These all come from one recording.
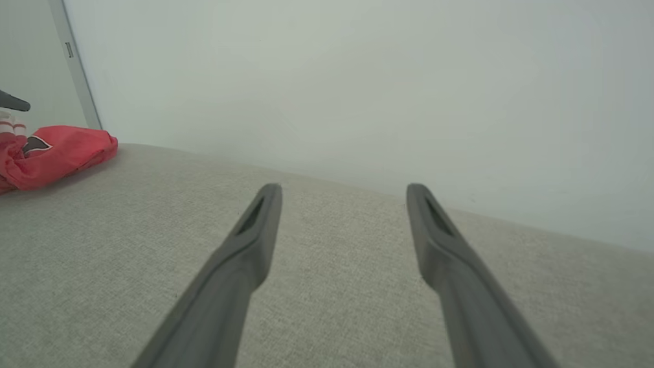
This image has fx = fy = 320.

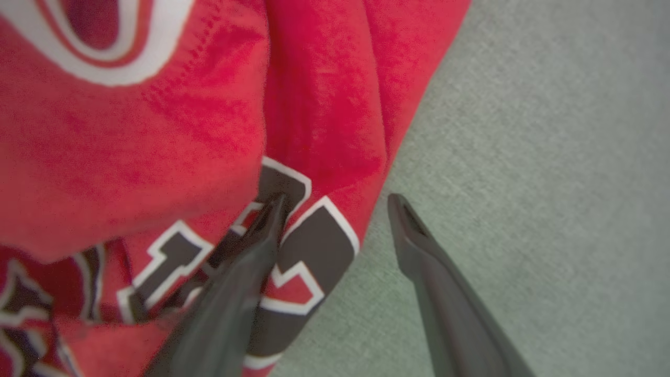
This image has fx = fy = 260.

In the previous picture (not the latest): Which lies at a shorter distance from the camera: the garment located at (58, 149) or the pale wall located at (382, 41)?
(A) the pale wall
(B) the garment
(B) the garment
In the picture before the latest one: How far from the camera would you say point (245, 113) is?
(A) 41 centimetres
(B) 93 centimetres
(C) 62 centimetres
(C) 62 centimetres
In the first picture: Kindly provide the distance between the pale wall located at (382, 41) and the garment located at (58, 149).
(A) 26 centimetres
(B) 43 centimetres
(B) 43 centimetres
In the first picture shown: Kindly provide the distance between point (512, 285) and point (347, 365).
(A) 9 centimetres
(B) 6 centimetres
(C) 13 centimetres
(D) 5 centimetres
(C) 13 centimetres
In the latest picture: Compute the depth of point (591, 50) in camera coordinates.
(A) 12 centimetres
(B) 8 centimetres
(A) 12 centimetres
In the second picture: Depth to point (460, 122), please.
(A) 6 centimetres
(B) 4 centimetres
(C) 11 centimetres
(C) 11 centimetres
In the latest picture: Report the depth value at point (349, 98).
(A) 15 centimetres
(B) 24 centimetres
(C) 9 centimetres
(C) 9 centimetres
